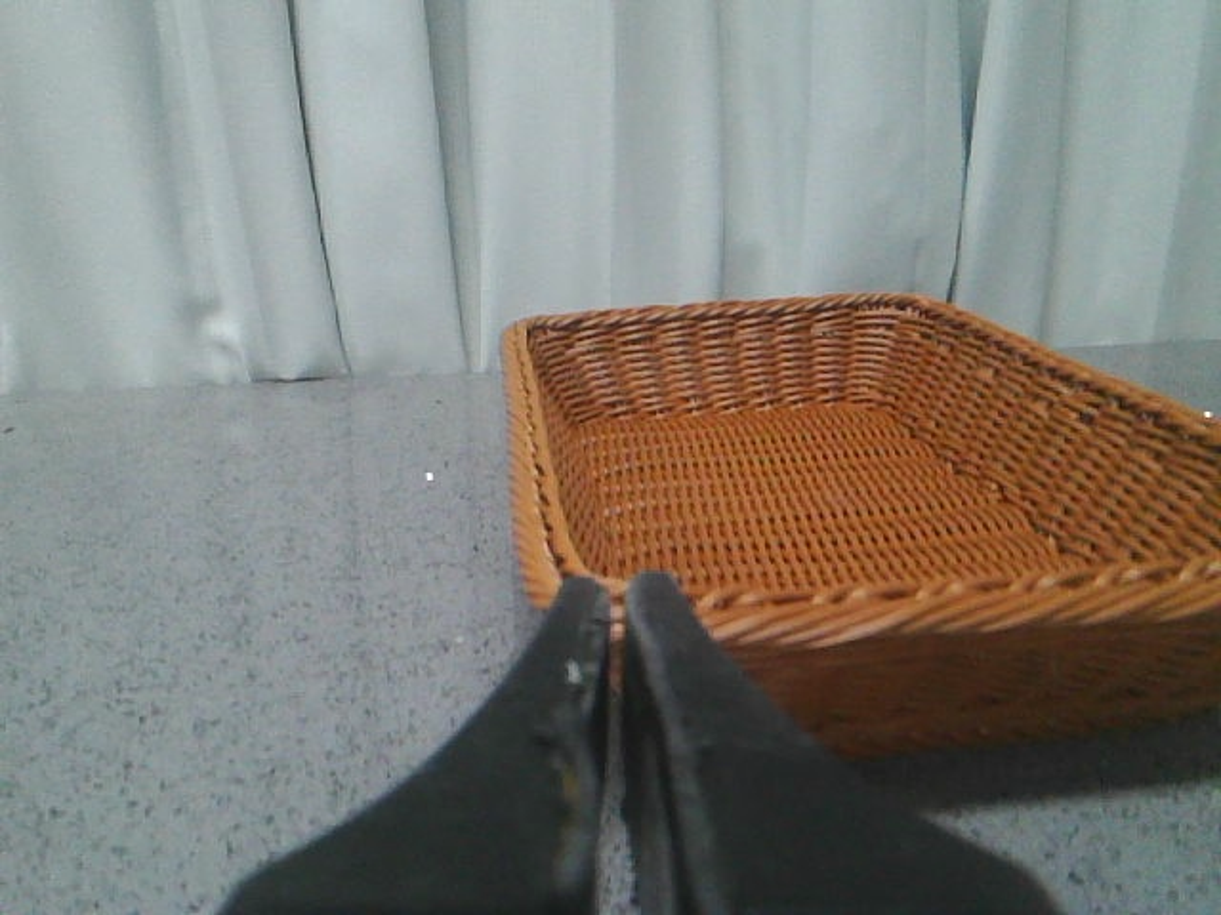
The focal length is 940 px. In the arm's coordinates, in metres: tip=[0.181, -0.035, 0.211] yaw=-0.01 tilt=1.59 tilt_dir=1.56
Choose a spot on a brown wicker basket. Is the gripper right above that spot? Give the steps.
Brown wicker basket: at (840, 597)
Going straight down, the gripper lands: below the image
Gap right in the image ≈ 0.054 m
Gap up in the image ≈ 0.090 m
Image right, in the arm's axes = (cos(yaw), sin(yaw)) = (cos(-0.01), sin(-0.01)) = (1.000, -0.010)
Image up, in the arm's axes = (-sin(yaw), cos(yaw)) = (0.010, 1.000)
Move = gap right × image right + gap up × image up = 0.054 × (1.000, -0.010) + 0.090 × (0.010, 1.000) = (0.055, 0.089) m
Goal = tip + move = (0.181, -0.035) + (0.055, 0.089) = (0.236, 0.054) m
Length of the move = √(0.055² + 0.089²) = 0.105 m
Lined up (within 0.02 m)? 0.105 ≥ 0.02, so no
